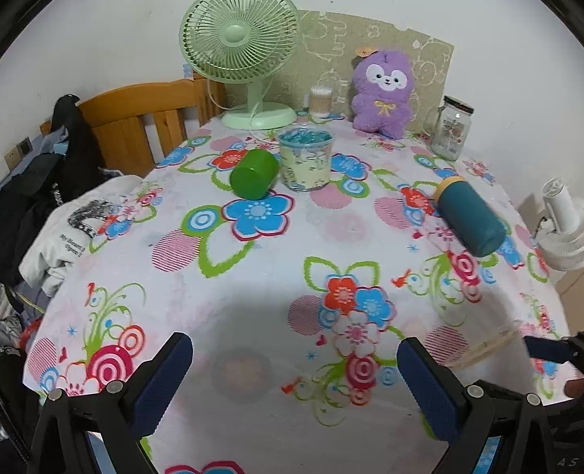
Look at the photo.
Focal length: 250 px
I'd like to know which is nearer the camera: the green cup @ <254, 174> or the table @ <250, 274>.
That would be the table.
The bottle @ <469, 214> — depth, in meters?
It's 0.248 m away.
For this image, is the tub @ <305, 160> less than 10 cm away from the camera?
No.
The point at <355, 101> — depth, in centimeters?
The depth is 47.9 cm.
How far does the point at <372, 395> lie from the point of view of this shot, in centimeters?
The camera is 15.0 cm from the point at <372, 395>.
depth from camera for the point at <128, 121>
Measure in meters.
0.614 m from the camera.
